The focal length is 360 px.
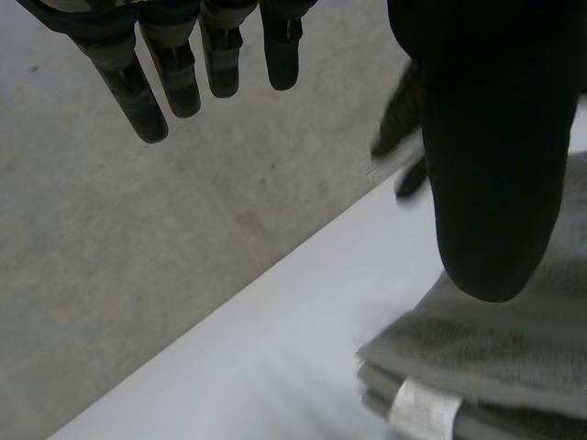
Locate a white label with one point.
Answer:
(422, 407)

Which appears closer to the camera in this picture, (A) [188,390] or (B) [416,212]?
(A) [188,390]

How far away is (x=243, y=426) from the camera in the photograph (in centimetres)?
39.0

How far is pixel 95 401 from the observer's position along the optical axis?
0.584 metres

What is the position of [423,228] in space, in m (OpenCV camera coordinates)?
(0.193, 0.008, 0.538)

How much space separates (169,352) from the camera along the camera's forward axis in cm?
61.5

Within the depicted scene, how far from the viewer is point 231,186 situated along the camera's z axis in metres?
0.691

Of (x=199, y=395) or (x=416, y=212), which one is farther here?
(x=416, y=212)

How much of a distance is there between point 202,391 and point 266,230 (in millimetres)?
328

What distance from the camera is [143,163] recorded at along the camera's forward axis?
620mm

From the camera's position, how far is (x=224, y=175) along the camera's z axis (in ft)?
2.246

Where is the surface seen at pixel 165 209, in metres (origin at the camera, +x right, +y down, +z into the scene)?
(-0.228, -0.024, 0.637)

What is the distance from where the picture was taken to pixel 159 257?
2.072 feet

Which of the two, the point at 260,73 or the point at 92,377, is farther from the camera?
the point at 260,73

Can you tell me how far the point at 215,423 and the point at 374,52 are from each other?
2.685 feet

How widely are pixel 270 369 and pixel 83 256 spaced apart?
361 mm

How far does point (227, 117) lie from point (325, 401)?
0.527 m

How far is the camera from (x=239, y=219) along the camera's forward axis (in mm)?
699
